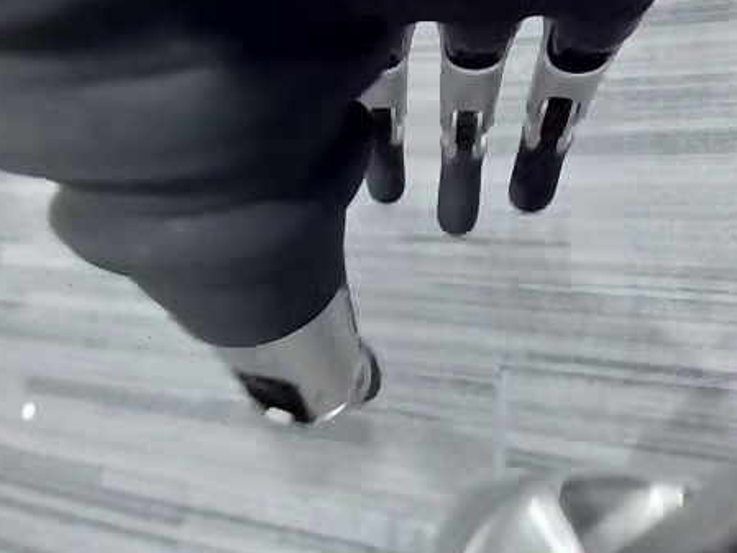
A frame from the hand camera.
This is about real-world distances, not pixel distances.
Prompt: Measure point (338, 292) to point (473, 379), straight line.
Response: roughly 51.6 cm

Prompt: Work out which of point (493, 425) and point (148, 281) is closer to the camera.
Response: point (148, 281)

Prompt: Estimate the distance from the camera to point (473, 379).
Response: roughly 56.6 cm

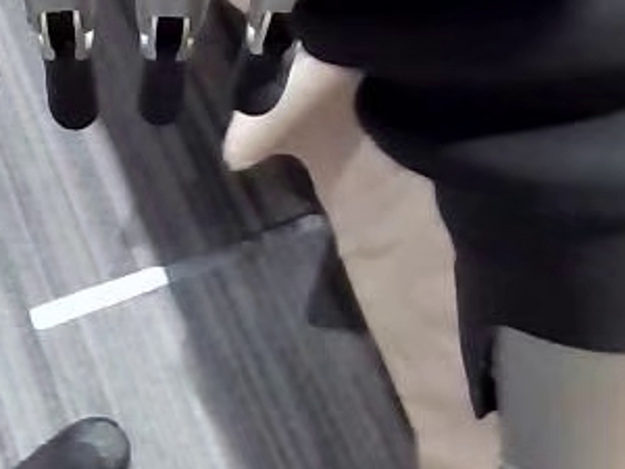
Prompt: Measure point (253, 395) to point (273, 30), straight line.
Response: roughly 51.8 cm

Prompt: Work out which of point (253, 395) and point (471, 342) is closer to the camera.
Response: point (471, 342)

Prompt: Estimate the distance from the camera to point (273, 30).
Response: roughly 14.5 cm

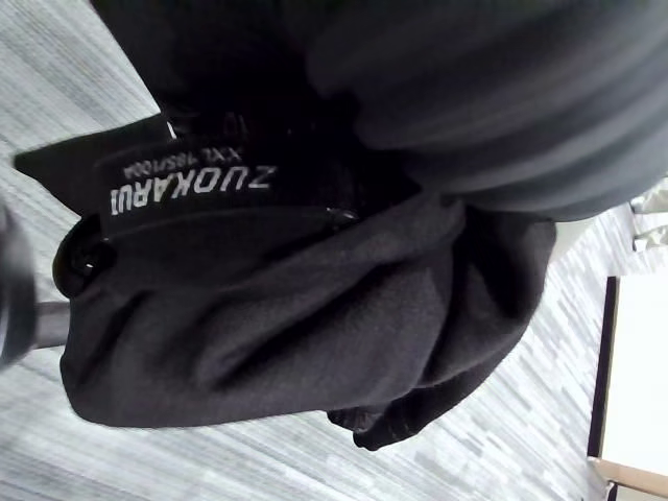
Prompt: Measure point (242, 183) to point (406, 310), straight line.
Response: roughly 4.5 cm

Prompt: Estimate the distance from the camera to point (284, 297).
Response: roughly 7.0 cm

